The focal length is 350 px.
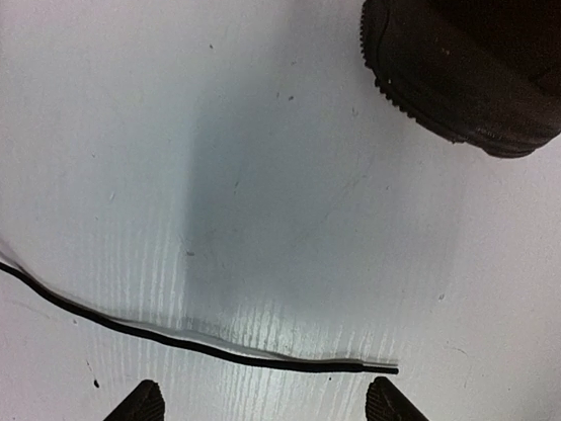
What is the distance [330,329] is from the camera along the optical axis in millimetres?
146

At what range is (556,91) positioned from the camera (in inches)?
2.76

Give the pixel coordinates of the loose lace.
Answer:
(151,331)

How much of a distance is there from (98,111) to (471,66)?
15.0 centimetres

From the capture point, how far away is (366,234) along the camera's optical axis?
5.59 inches

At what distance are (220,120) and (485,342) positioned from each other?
163 mm

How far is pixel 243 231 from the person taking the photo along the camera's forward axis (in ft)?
0.47

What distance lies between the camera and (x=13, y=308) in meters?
0.15

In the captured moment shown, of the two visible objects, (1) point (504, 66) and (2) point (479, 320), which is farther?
(2) point (479, 320)

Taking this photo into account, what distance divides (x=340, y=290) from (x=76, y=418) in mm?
175

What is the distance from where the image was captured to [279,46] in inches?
5.38

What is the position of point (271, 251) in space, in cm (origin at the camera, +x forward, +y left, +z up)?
(14.5, 0.4, -1.7)

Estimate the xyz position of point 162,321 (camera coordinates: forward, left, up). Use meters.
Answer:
(0.150, 0.055, -0.051)

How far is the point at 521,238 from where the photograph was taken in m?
0.14

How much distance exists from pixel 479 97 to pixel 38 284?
211 mm

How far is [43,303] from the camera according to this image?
153 mm

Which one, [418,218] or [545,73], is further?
[418,218]
